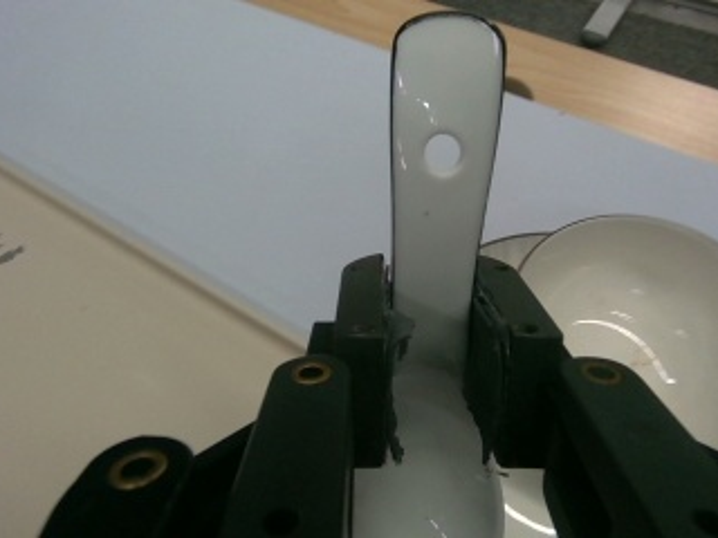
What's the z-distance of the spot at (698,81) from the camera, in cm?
119.7 centimeters
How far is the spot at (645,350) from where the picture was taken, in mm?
222 millimeters
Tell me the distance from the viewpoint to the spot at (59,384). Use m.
0.282 meters
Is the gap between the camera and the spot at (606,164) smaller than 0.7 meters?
yes
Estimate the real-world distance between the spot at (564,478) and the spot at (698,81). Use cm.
149.8 centimeters
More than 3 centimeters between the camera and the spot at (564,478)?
yes
